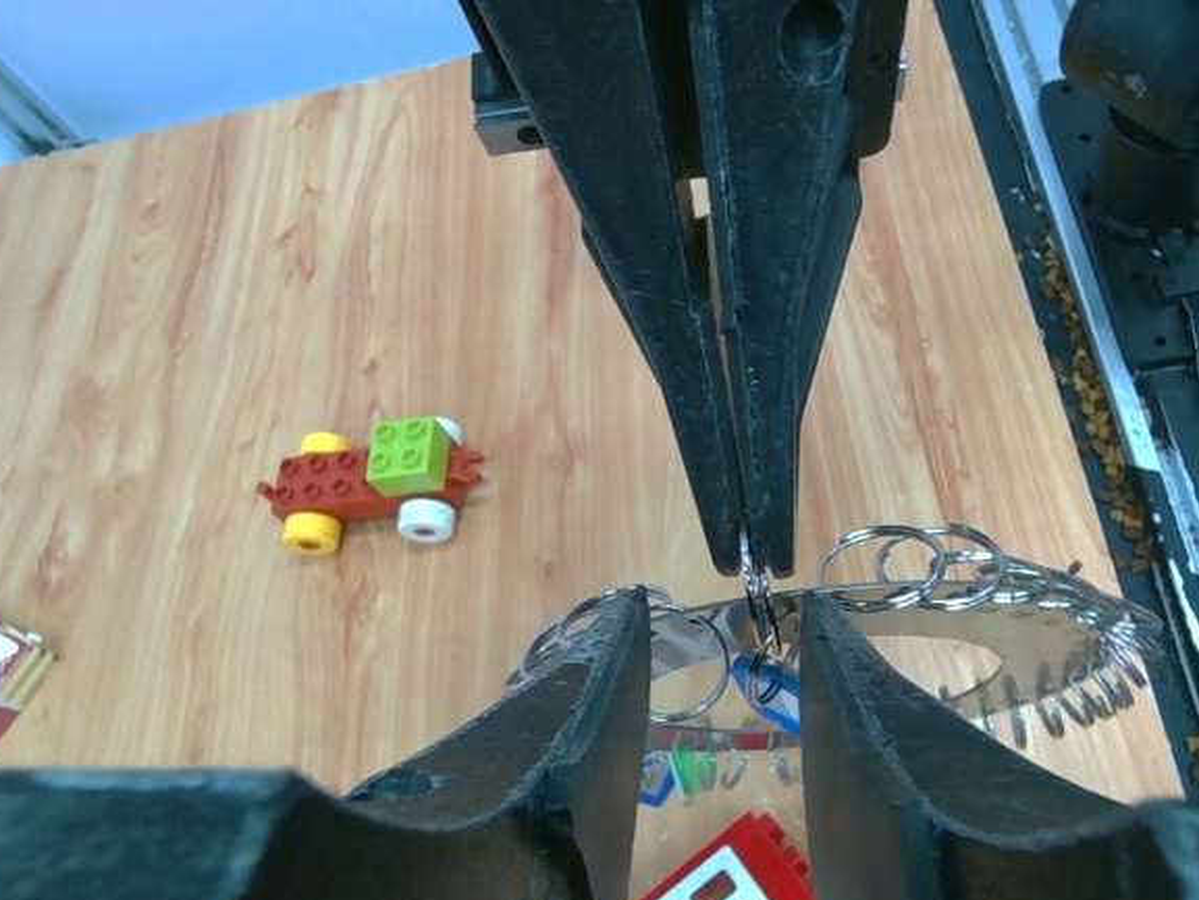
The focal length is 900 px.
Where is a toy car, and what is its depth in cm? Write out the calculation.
Location: (402, 479)
Endpoints: (265, 498), (480, 475)
Span in pixels = √((480 − 265)² + (498 − 475)²) = 216 px
Actual span ≈ 11.3 cm
Depth = focal length × actual span ÷ span in pixels = 900 × 11.3 ÷ 216 = 47.1 cm
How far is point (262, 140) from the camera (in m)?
0.638
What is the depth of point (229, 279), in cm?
58.0
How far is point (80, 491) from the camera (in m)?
0.522
